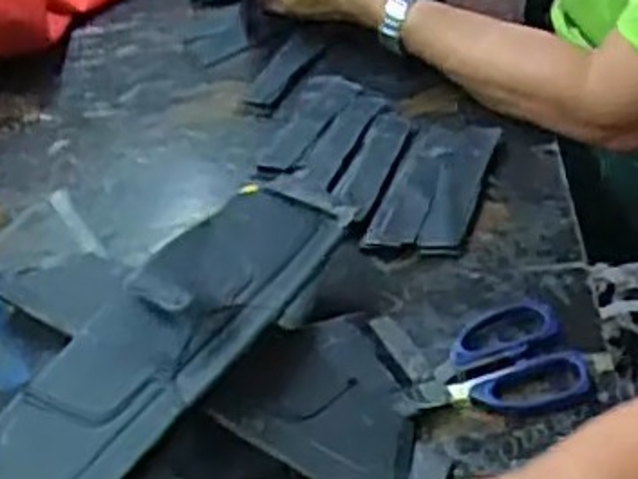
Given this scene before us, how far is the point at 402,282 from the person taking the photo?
756 mm

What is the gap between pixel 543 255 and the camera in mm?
763

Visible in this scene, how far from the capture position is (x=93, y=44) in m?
1.004

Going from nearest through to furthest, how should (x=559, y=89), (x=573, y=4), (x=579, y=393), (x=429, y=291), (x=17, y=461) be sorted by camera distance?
(x=17, y=461), (x=579, y=393), (x=429, y=291), (x=559, y=89), (x=573, y=4)

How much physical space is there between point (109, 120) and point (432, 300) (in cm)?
35.2

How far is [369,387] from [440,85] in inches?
13.05

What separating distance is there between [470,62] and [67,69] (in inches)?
14.59

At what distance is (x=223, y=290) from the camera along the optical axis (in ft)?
2.125

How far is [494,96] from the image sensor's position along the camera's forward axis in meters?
0.864

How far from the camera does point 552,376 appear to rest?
26.46 inches

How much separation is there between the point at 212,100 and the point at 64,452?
0.417 m

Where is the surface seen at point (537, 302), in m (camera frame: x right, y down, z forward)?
(0.153, 0.044, 0.722)

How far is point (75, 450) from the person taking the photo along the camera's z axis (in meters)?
0.580

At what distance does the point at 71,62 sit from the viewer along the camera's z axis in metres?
0.988

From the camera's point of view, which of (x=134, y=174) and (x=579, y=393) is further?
(x=134, y=174)

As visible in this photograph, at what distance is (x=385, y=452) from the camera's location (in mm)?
636

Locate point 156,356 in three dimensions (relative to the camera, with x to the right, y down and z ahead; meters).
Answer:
(-0.092, 0.067, 0.602)

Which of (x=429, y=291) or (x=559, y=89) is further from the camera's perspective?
(x=559, y=89)

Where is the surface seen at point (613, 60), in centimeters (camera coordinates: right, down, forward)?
(23.1, -14.1, 81.3)

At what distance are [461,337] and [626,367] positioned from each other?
0.928m

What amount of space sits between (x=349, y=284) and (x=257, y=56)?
29.3 centimetres

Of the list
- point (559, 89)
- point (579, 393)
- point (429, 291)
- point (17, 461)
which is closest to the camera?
point (17, 461)
